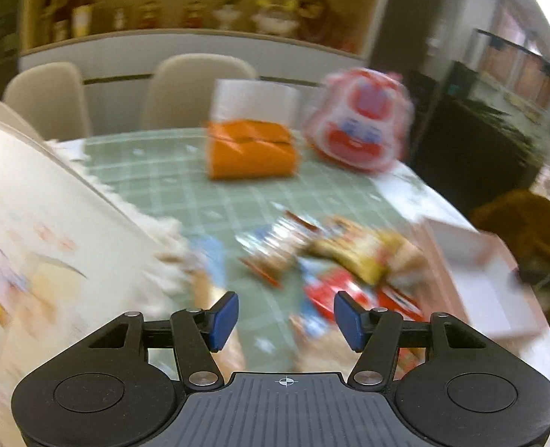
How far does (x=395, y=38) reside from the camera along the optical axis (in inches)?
82.82

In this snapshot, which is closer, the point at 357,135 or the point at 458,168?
the point at 357,135

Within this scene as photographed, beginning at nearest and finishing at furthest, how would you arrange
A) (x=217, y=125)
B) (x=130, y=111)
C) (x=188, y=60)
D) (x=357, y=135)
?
1. (x=217, y=125)
2. (x=357, y=135)
3. (x=188, y=60)
4. (x=130, y=111)

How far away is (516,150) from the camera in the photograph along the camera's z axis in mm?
1340

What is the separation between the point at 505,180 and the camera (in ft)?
4.800

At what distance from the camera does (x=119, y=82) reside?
939mm

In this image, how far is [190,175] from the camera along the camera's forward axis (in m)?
0.437

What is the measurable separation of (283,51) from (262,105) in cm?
91.9

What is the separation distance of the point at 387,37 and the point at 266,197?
9.105 ft

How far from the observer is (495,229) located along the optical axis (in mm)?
662

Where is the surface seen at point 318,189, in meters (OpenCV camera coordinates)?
(0.075, -0.060, 0.480)

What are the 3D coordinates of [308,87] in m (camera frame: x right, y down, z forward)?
(0.163, -0.681, 1.279)

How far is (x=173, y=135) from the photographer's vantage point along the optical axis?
0.482 metres

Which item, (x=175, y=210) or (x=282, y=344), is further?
(x=175, y=210)

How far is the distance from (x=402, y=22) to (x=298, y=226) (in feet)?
9.125

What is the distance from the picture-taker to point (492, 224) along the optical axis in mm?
669

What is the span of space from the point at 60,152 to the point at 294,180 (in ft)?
1.507

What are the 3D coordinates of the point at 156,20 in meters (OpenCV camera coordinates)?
(-0.567, -0.960, 0.981)

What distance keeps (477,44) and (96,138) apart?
2756 millimetres

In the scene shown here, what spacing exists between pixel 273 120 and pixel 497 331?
50.0 centimetres

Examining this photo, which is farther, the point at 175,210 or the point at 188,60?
the point at 188,60

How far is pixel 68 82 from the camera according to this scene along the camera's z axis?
2.457 ft

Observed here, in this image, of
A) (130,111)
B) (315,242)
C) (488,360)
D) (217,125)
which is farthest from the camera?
(130,111)
